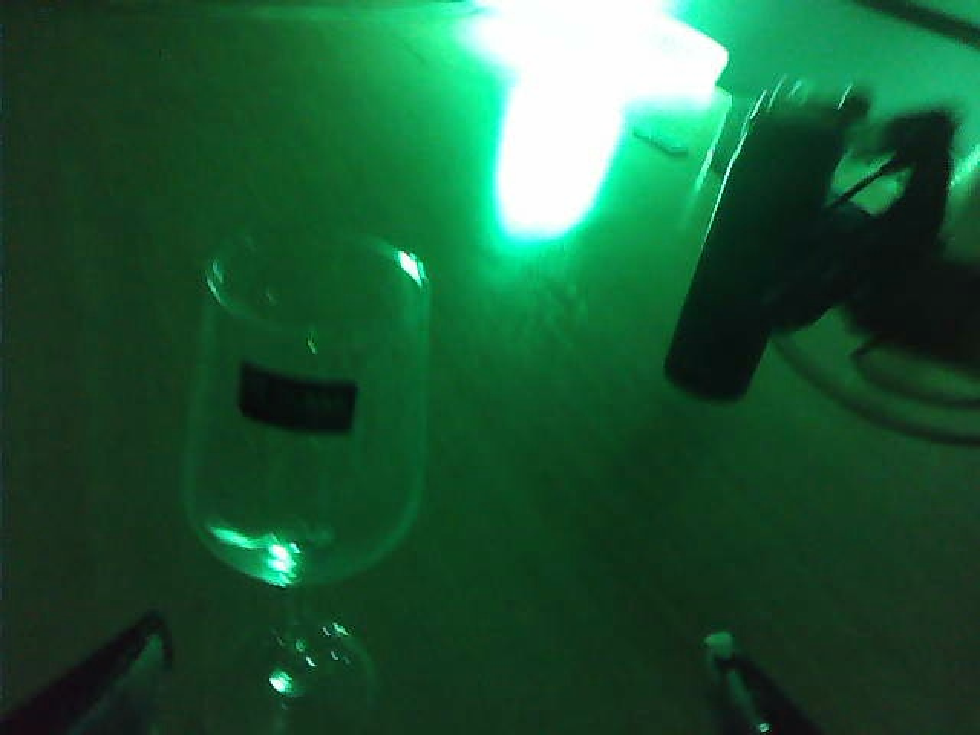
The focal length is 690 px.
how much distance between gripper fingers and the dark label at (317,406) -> about 9.5 cm
